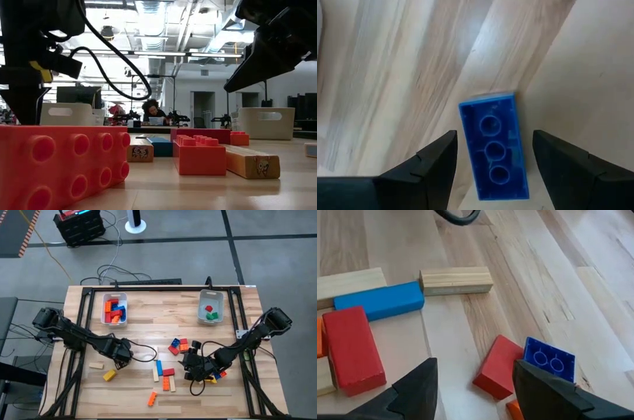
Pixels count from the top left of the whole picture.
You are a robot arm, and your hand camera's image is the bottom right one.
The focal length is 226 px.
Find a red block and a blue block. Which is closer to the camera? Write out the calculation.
Red block: pixel (497, 376), depth ≈ 18.0 cm
Blue block: pixel (549, 362), depth ≈ 20.0 cm
Comparison: 18.0 < 20.0
Closer: red block
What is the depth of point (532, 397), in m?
0.08
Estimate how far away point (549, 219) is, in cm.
35.6
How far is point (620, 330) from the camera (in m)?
0.27
